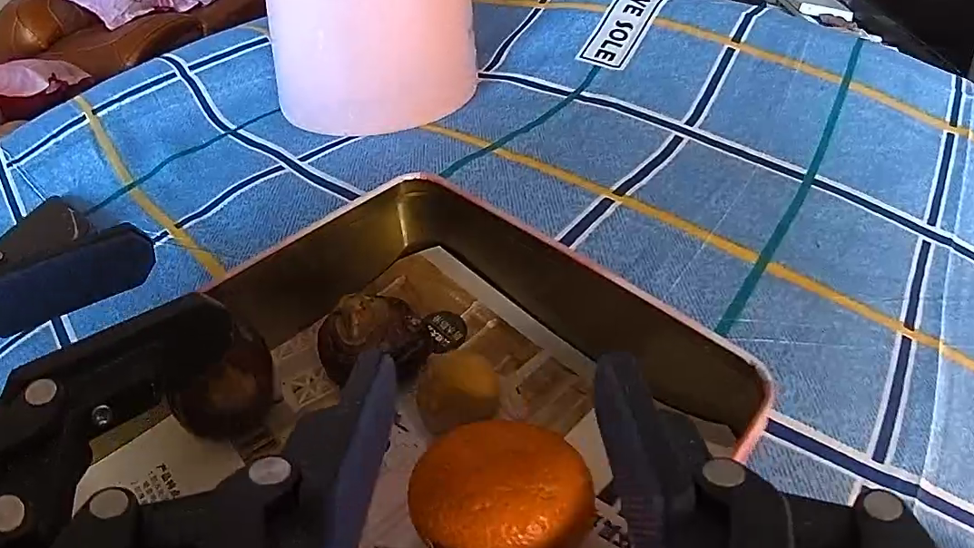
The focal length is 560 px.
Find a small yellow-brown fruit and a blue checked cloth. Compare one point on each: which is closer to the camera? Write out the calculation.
Small yellow-brown fruit: pixel (457, 386), depth ≈ 17.0 cm
Blue checked cloth: pixel (894, 229), depth ≈ 23.5 cm
Comparison: 17.0 < 23.5
Closer to the camera: small yellow-brown fruit
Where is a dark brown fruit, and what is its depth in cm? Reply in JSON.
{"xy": [221, 390], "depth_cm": 15.2}
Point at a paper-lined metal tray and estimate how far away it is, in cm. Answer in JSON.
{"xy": [665, 322], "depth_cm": 15.1}
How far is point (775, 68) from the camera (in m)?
0.307
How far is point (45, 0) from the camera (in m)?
1.567
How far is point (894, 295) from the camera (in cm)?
20.5
